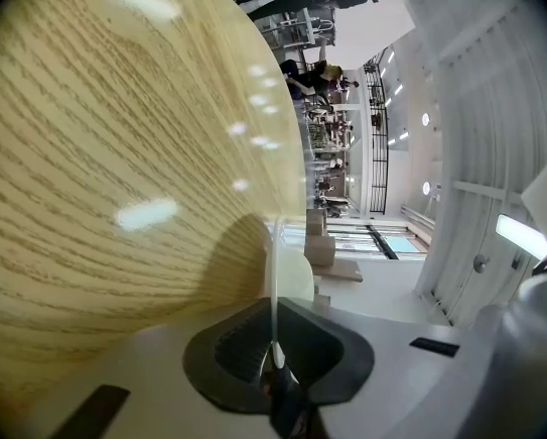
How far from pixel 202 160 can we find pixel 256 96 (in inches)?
4.00

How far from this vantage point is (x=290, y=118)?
0.797 feet

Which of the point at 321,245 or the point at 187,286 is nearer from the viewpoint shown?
the point at 187,286

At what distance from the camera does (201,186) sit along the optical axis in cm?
8.2

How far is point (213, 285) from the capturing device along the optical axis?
94mm

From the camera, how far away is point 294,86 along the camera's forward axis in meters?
1.632

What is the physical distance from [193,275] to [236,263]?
43 mm

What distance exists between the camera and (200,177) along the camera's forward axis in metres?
0.080

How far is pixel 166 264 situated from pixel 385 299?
10.085 ft

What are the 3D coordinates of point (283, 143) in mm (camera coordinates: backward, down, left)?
(-212, -112, -15)

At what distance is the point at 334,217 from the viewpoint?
19.393ft

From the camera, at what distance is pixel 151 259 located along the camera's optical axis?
0.180 feet

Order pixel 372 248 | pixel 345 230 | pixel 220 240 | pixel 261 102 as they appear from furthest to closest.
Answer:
pixel 345 230, pixel 372 248, pixel 261 102, pixel 220 240

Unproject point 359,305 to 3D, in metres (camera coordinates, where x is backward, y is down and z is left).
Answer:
(-2.067, 1.377, -1.385)

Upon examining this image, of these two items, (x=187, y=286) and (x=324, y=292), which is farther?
(x=324, y=292)

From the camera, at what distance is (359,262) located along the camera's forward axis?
3.014 meters

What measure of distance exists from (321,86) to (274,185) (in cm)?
237.3

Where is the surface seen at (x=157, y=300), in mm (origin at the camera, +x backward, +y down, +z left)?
(-59, 40, 57)

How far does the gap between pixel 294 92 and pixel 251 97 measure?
2.226 meters

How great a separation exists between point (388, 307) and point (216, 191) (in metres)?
2.964

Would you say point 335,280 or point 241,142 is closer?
point 241,142

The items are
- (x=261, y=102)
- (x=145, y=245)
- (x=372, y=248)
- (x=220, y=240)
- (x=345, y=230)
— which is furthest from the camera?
(x=345, y=230)

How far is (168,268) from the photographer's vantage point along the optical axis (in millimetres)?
63
